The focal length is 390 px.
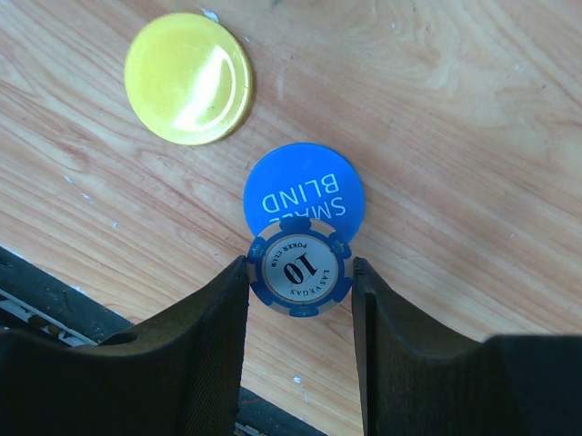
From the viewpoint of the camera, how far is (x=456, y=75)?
0.485 ft

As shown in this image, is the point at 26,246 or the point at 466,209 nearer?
the point at 466,209

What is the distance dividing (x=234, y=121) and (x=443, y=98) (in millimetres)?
83

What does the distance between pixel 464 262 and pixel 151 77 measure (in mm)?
150

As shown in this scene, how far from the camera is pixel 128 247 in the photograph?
0.181 m

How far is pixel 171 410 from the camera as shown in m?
0.063

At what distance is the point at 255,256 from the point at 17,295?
155 millimetres

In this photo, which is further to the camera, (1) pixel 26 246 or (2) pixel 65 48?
(1) pixel 26 246

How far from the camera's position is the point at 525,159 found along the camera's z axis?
6.00 inches

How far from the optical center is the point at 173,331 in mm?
81

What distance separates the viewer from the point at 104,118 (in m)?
0.168

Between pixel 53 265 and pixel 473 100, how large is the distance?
19.8cm

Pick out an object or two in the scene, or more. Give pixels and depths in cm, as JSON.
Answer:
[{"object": "yellow disc", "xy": [189, 76], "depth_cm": 15.4}]

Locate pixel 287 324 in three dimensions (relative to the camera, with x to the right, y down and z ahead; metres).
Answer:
(-0.001, 0.050, 0.182)

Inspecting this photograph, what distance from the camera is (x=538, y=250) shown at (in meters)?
0.161

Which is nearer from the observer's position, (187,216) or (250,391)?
(187,216)

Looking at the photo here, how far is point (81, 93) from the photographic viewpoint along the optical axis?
16.6 centimetres

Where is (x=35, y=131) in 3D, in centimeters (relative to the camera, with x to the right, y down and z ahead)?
(-10.8, -3.7, 17.3)
